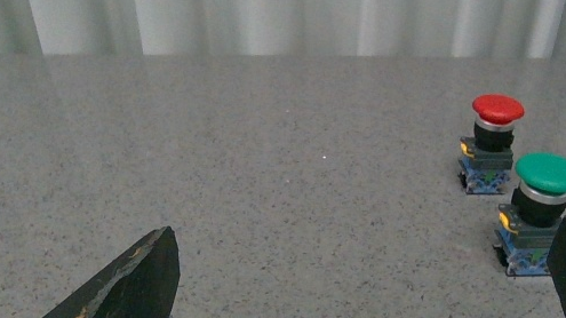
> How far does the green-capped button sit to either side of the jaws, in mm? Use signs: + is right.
128
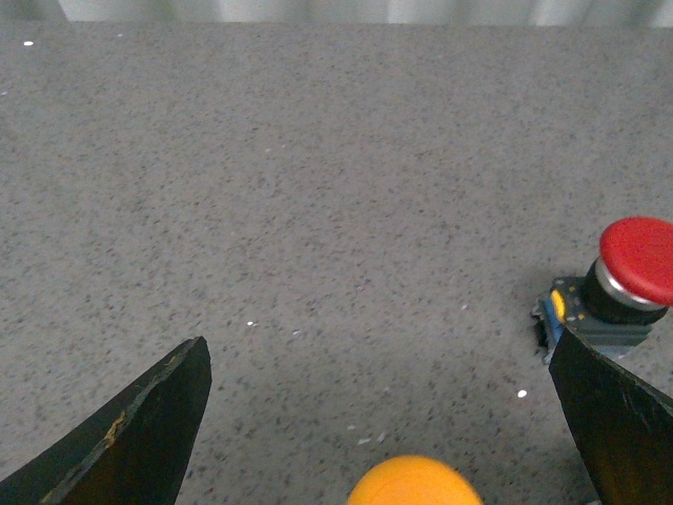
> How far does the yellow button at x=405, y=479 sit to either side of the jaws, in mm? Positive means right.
9
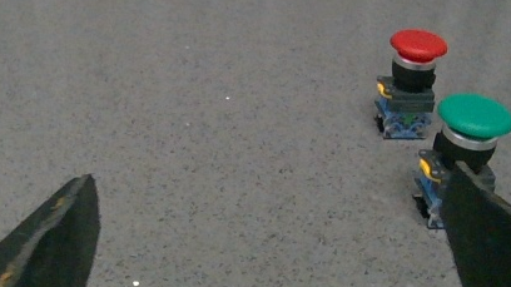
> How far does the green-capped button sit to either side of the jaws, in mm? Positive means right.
130
